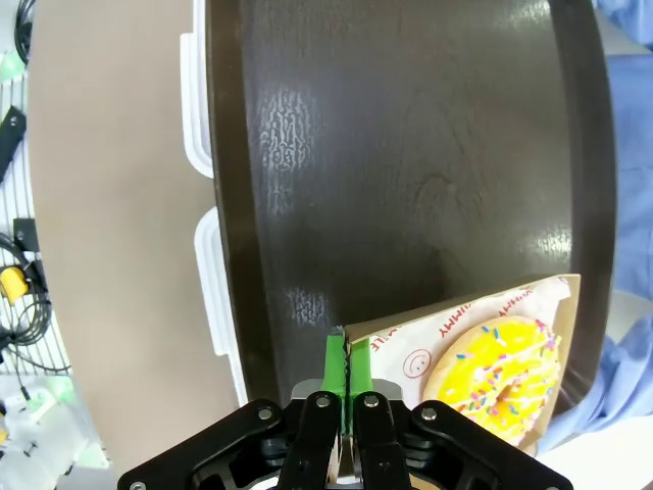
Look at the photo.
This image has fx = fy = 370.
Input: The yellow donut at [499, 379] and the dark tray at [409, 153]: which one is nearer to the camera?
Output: the yellow donut
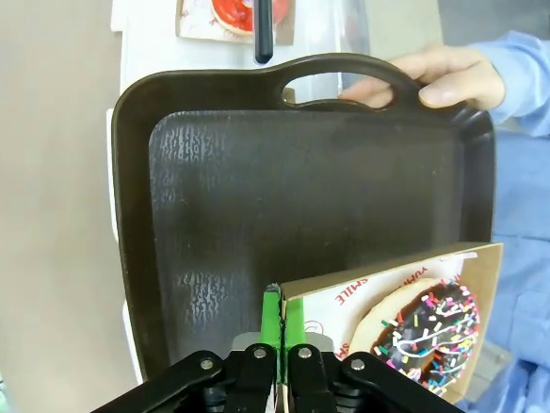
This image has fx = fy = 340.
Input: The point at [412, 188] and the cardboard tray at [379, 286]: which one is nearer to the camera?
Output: the cardboard tray at [379, 286]
